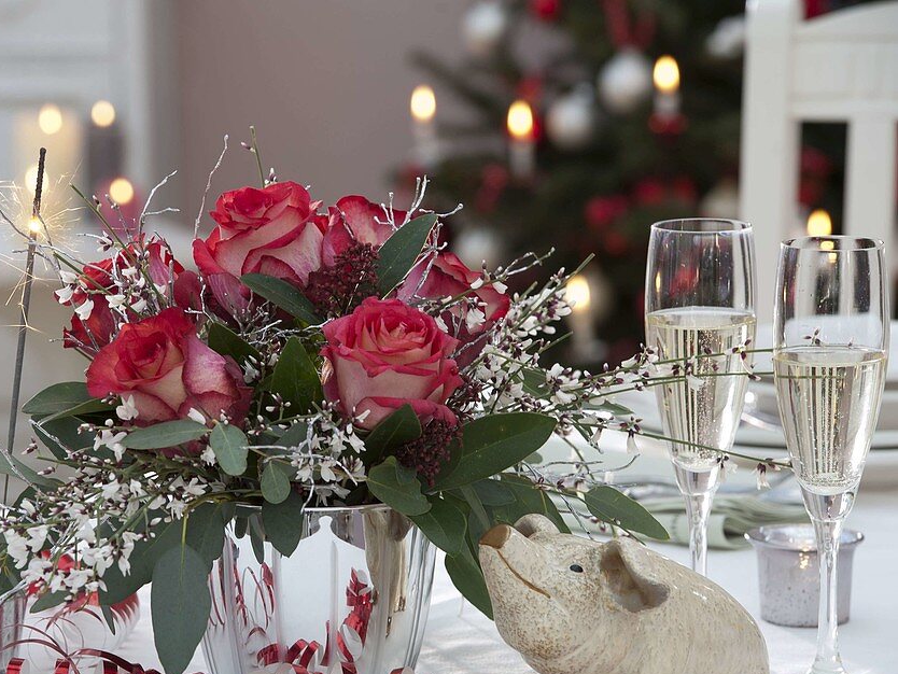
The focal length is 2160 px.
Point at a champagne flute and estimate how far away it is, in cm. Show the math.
Position in the image: (699, 351)
Opposite edges: (699, 572), (703, 220)
Apparent size = sqrt((703 - 699)^2 + (572 - 220)^2) = 352 px
Physical size ≈ 18.0 cm
Distance from the camera = focal length * physical size / apparent size = 2160 * 18.0 / 352 = 110.5 cm
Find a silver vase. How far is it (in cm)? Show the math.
Position in the image: (321, 595)
Opposite edges: (208, 621), (433, 574)
Apparent size = sqrt((433 - 208)^2 + (621 - 574)^2) = 230 px
Physical size ≈ 10.9 cm
Distance from the camera = focal length * physical size / apparent size = 2160 * 10.9 / 230 = 102.4 cm
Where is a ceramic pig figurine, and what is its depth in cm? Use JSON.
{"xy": [626, 631], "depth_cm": 97.4}
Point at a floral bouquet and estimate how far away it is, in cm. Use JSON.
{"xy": [294, 402], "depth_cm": 98.8}
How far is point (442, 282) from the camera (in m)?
1.026
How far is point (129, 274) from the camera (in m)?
1.020
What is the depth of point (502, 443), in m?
0.989
